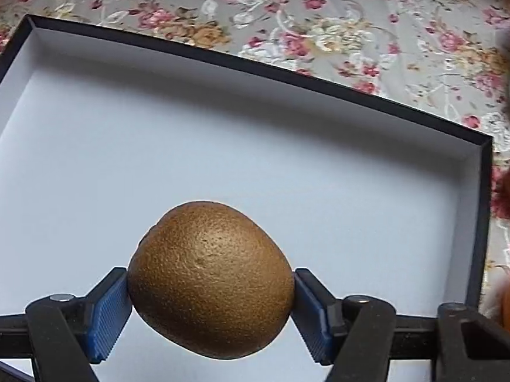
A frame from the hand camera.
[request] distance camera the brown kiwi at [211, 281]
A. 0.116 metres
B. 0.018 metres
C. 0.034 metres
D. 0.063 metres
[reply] A
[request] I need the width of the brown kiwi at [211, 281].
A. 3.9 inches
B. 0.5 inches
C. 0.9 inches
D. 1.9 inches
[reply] D
